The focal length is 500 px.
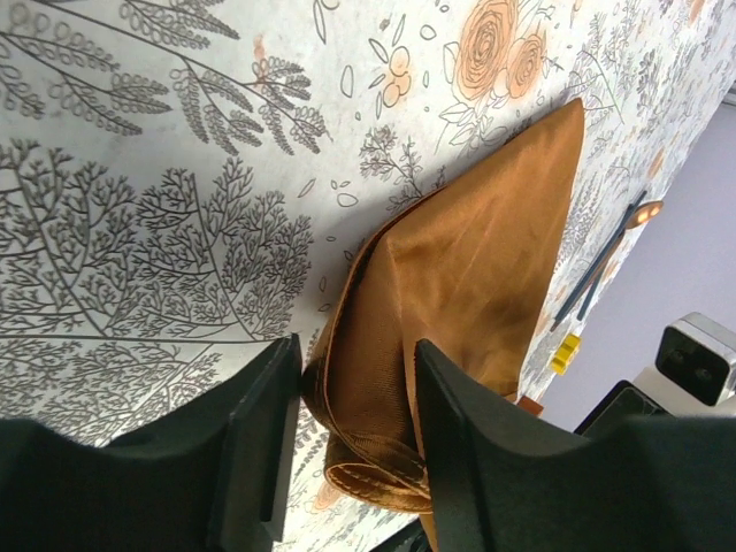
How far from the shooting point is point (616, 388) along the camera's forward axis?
1.043ft

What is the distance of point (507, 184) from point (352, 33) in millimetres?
124

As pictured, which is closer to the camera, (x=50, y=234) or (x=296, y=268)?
(x=50, y=234)

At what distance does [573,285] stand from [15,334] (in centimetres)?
55.1

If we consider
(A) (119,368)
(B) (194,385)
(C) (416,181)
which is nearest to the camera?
(A) (119,368)

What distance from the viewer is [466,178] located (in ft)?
0.696

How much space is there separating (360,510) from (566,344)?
471 mm

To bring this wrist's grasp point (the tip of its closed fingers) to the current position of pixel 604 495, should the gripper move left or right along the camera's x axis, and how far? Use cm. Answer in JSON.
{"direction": "right", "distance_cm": 2.2}

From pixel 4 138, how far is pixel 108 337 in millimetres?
52

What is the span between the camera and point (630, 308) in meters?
0.834

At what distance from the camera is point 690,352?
0.955ft

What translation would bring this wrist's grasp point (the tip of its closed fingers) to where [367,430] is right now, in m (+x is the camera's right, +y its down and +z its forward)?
(0.004, 0.027, 0.003)

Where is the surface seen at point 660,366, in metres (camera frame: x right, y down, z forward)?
(0.187, 0.058, 0.316)

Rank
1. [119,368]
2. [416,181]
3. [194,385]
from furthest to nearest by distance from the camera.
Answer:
[416,181] → [194,385] → [119,368]

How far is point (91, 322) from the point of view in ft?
0.368

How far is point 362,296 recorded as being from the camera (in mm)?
170

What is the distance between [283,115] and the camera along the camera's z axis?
126mm

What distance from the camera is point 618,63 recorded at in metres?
0.307

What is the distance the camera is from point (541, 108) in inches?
9.84

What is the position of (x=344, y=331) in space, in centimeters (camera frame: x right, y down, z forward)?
(-0.8, 1.8, 16.3)

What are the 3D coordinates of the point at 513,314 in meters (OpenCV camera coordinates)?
(0.090, 0.024, 0.306)

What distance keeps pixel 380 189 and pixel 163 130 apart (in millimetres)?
86

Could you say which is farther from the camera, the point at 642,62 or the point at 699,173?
the point at 699,173

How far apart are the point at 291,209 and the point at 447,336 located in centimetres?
13.1

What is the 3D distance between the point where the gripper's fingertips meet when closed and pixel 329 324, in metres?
0.015

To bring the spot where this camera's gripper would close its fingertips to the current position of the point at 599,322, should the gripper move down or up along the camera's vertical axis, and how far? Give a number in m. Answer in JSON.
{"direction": "down", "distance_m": 0.060}

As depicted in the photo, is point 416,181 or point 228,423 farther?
point 416,181
